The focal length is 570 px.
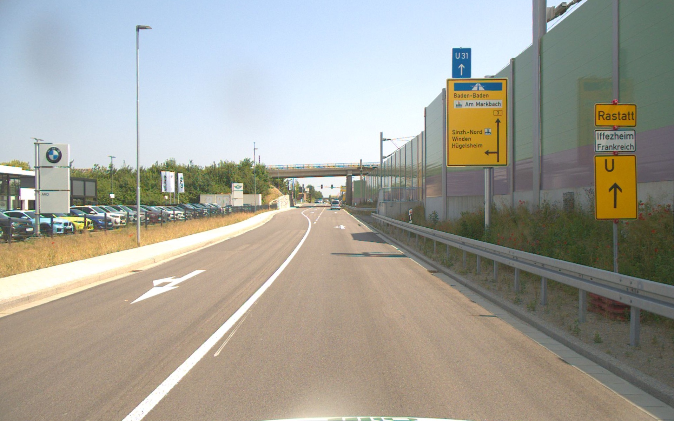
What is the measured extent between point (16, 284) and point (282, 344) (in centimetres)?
760

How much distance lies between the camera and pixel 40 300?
10.1 metres

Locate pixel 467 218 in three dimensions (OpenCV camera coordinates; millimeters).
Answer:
(4632, 411, 20976)

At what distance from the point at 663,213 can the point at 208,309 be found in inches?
298

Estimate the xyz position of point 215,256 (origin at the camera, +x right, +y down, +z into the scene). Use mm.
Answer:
(-4141, 1536, 18433)

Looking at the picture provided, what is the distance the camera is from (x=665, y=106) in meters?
11.1

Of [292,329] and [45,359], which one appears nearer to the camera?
[45,359]

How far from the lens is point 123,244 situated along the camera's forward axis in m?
19.3

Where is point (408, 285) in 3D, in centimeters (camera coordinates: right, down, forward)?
(135, 153, 1167)

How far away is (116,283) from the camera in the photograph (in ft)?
40.9

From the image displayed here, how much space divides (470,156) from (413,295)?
8.29 metres

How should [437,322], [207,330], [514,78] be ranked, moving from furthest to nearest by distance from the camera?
[514,78], [437,322], [207,330]

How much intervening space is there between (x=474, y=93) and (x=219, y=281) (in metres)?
9.84

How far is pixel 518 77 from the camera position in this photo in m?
19.8

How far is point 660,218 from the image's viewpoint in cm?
981

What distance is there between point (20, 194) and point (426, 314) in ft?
264

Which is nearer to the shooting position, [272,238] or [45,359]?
[45,359]

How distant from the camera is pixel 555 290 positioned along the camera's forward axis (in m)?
10.5

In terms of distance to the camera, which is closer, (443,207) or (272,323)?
(272,323)

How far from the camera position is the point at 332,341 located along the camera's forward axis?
22.1 feet

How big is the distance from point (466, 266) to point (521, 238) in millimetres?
1490

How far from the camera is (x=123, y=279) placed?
43.8ft

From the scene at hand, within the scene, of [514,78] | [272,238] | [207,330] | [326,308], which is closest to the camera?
[207,330]
